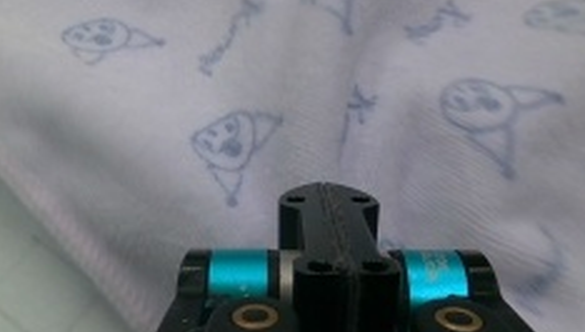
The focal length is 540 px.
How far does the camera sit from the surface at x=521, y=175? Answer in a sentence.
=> The depth is 6.0in.
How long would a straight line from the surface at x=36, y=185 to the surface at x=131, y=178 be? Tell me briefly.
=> Roughly 1.0in in a straight line.
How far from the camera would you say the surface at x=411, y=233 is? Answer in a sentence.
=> It's about 5.7in away.
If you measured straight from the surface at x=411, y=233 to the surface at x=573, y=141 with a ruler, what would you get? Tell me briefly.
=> Somewhere around 2.2in.
